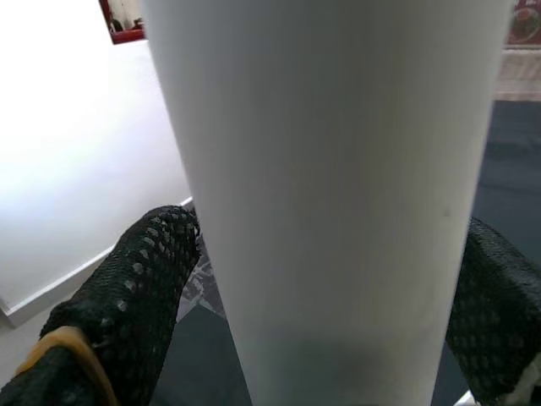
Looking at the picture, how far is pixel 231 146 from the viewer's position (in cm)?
5.3

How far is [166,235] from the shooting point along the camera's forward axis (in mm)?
77

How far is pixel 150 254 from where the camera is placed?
0.07 meters

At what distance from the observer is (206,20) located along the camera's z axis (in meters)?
0.05

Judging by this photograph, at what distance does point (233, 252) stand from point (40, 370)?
0.03 metres

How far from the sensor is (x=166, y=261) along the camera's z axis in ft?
0.24

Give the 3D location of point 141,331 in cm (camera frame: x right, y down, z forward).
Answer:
(-2.3, 2.4, 6.0)

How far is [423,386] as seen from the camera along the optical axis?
0.08 m

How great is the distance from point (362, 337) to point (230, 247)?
0.094ft

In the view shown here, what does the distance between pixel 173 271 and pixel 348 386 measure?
4.3 cm

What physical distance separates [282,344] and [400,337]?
0.072 feet

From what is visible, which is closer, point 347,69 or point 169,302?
point 347,69

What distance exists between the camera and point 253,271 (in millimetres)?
60

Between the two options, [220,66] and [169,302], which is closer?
[220,66]

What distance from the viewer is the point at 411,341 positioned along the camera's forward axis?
0.211 feet

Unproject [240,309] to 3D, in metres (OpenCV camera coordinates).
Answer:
(-0.006, 0.022, 0.068)

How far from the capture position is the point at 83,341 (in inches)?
2.09

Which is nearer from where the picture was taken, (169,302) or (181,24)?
(181,24)

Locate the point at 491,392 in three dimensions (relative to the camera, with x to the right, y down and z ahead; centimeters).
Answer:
(4.0, 3.5, 6.2)

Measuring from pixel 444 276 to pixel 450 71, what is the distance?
3.5 cm
